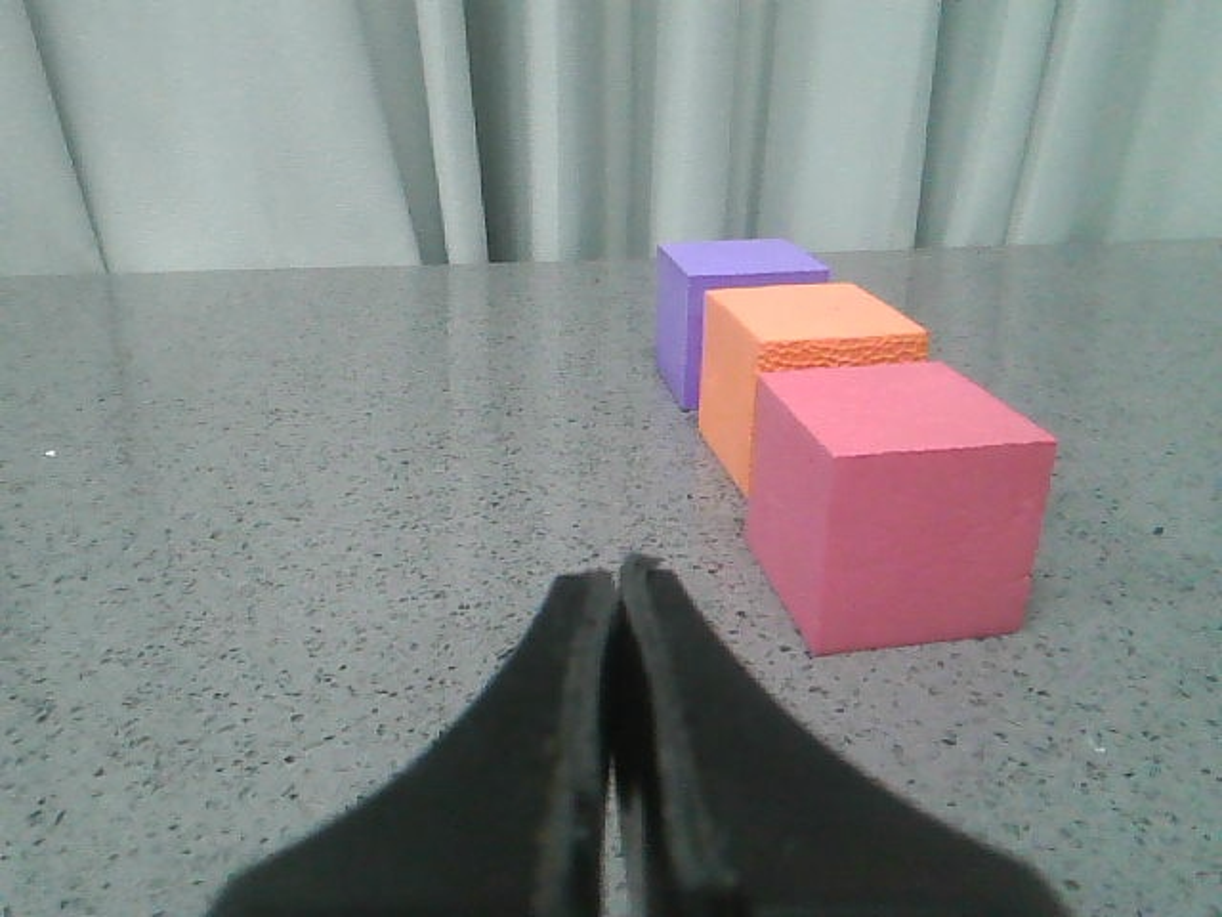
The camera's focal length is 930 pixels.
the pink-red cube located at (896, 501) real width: 0.08 metres
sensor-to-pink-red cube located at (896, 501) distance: 0.24 metres
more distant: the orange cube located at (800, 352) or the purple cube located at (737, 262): the purple cube
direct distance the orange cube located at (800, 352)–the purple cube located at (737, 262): 0.10 metres
